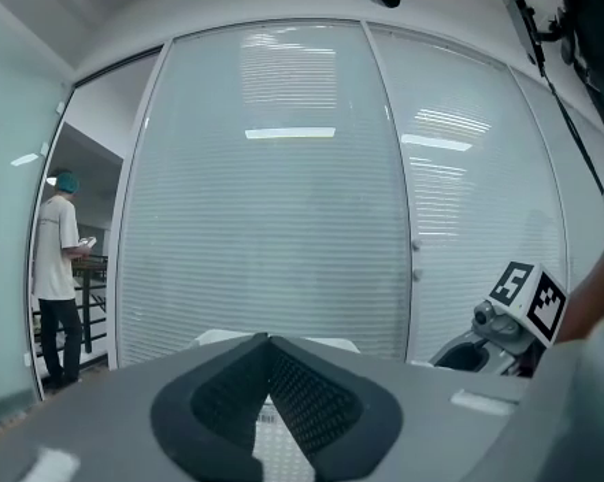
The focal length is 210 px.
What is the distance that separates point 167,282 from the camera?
0.64m

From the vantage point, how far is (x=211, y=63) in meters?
0.76

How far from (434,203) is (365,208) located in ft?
0.94

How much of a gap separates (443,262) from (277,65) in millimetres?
1069

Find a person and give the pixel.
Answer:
(56,273)

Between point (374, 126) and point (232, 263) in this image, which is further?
point (374, 126)

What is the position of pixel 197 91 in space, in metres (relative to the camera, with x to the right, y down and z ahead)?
(-0.450, -0.692, 0.735)

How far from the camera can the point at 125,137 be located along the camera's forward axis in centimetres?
152.6

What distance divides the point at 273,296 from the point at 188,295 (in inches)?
11.98

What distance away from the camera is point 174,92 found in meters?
0.73

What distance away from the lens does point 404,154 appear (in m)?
0.73

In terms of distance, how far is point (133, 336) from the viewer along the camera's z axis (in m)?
0.61

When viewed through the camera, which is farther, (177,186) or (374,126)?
(374,126)

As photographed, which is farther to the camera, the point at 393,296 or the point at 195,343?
the point at 393,296

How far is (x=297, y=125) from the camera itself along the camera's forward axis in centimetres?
73.1

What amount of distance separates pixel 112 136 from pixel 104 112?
253mm

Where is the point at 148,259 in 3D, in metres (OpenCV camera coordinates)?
(-0.575, 0.074, 0.648)

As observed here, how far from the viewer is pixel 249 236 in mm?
679
